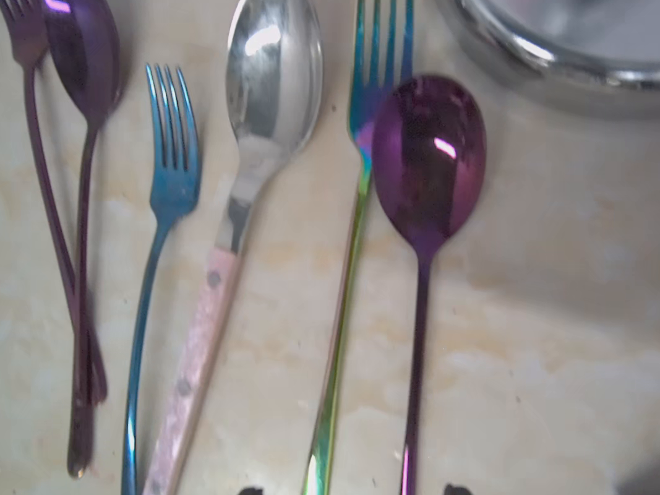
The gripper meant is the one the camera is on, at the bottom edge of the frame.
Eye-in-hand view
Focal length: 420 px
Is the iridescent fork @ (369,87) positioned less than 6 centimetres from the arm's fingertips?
no

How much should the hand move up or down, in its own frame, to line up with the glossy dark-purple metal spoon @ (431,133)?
up by 5.7 centimetres

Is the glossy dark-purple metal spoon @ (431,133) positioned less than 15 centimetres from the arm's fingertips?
yes

